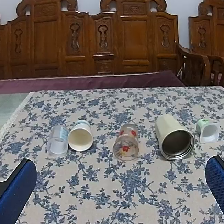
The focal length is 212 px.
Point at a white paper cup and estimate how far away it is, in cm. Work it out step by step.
Location: (80, 136)
Edge pixels: (75, 123), (84, 151)
Size in the image = √((84 − 75)² + (151 − 123)²) = 29 px
True size ≈ 8.1 cm
Distance from the camera = focal length × true size ÷ size in the image = 212 × 8.1 ÷ 29 = 59.2 cm
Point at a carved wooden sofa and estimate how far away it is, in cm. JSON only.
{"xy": [67, 44], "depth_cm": 158.4}
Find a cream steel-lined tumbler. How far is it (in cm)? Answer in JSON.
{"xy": [173, 138], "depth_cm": 55.2}
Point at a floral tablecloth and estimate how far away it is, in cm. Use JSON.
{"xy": [122, 210], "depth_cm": 38.7}
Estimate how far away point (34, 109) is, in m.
0.808
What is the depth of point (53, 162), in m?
0.521
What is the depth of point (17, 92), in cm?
129.7
